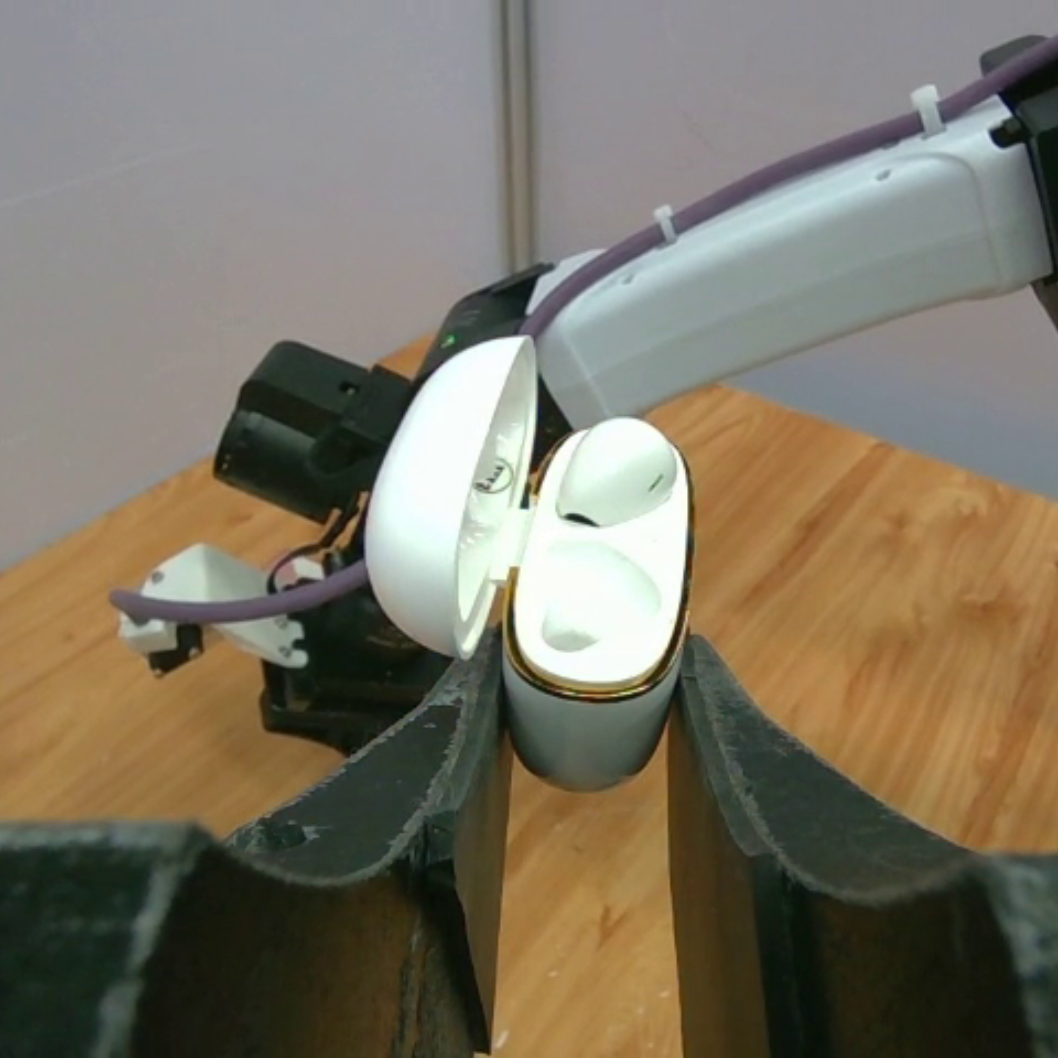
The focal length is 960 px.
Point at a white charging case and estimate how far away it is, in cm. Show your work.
Location: (472, 538)
Edge pixels: (388, 451), (678, 664)
Apparent size = √((678 − 388)² + (664 − 451)²) = 360 px
Real size ≈ 4.2 cm
Distance from the camera = focal length × real size / apparent size = 960 × 4.2 / 360 = 11.2 cm
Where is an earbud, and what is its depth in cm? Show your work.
Location: (622, 468)
Edge pixels: (565, 472), (677, 472)
Apparent size = 677 − 565 = 112 px
Real size ≈ 1.6 cm
Distance from the camera = focal length × real size / apparent size = 960 × 1.6 / 112 = 13.7 cm
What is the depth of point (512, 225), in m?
0.998
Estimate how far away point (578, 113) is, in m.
0.905
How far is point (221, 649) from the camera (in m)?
0.621
